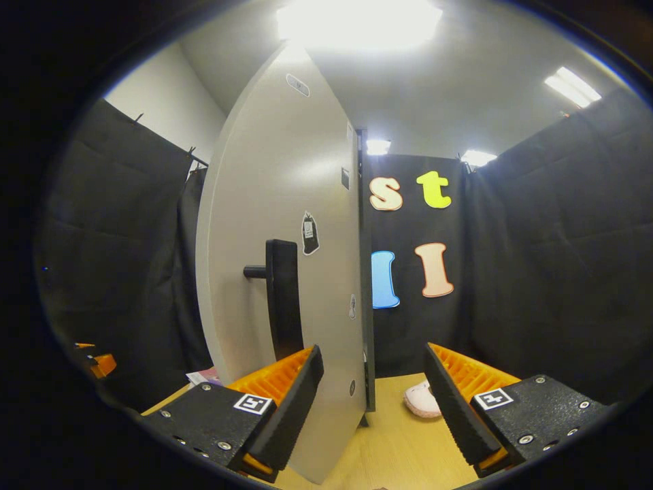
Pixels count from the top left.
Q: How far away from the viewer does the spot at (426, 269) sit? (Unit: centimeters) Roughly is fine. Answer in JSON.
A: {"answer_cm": 93}
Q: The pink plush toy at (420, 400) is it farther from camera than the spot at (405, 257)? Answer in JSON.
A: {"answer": false}
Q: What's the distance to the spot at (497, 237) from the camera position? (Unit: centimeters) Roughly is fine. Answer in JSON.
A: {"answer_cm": 79}
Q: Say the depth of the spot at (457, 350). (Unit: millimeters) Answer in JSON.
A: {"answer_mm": 786}
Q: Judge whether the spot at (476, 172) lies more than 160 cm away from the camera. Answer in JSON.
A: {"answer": false}
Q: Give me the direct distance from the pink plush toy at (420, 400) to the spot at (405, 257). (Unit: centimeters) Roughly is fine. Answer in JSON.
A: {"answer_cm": 71}
